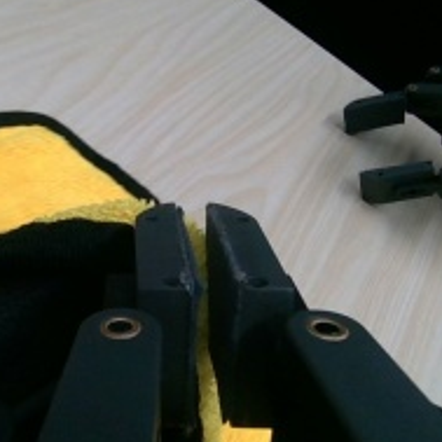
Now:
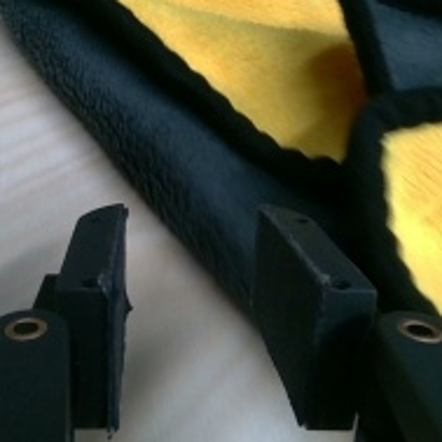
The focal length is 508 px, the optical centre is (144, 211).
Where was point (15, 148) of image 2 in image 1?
out of view
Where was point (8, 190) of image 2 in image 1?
out of view
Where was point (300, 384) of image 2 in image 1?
on the gripper
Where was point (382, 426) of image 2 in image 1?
on the gripper
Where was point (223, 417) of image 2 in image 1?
out of view
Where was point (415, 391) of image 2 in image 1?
on the gripper
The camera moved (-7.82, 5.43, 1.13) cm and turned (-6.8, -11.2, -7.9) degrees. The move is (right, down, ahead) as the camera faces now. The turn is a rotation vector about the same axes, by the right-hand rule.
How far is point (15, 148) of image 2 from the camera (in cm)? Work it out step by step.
Same point in image 1: out of view, so can't triangulate
Estimated depth ≈ 14.1 cm
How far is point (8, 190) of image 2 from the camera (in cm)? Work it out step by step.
Same point in image 1: out of view, so can't triangulate
Estimated depth ≈ 13.4 cm
